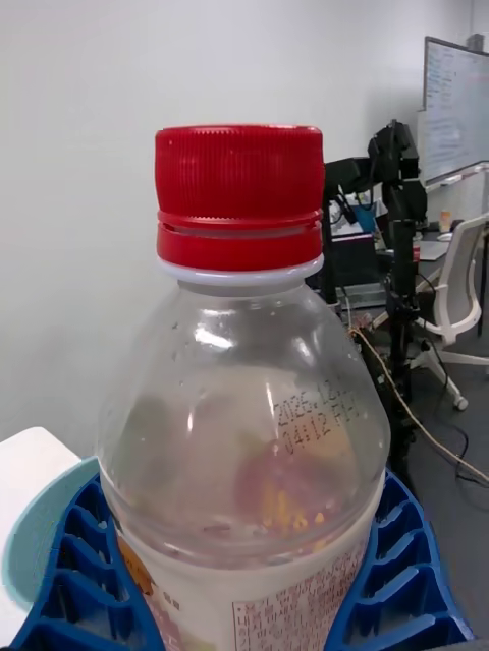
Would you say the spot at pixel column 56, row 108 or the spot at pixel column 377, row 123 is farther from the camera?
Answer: The spot at pixel column 377, row 123
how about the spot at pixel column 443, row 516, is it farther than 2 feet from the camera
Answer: Yes
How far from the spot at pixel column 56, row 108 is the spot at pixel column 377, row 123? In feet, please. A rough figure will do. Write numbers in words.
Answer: Seven feet
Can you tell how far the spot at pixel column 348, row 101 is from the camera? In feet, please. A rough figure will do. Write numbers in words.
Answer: Eight feet
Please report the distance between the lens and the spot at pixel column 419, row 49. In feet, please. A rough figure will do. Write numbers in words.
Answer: Ten feet
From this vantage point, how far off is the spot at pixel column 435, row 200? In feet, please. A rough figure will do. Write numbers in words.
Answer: Ten feet
